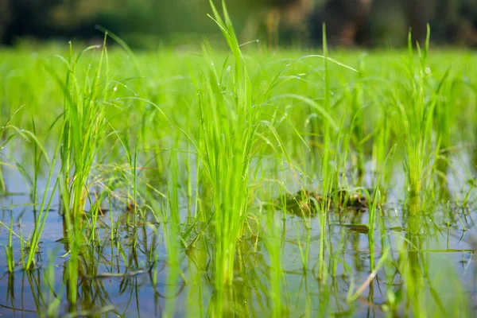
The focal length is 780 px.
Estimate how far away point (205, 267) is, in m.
1.079
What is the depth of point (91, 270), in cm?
106.9
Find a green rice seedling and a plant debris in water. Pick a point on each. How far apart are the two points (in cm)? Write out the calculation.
Green rice seedling: pixel (81, 126), depth ≈ 117.2 cm
Plant debris in water: pixel (317, 202), depth ≈ 126.8 cm
Gap in the image plane ≈ 38.3 cm
Depth gap = 126.8 - 117.2 = 9.6 cm
Distance = √(gap in the image plane² + depth gap²) = √(38.3² + 9.6²) = 39.5 cm
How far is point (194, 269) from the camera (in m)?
1.070
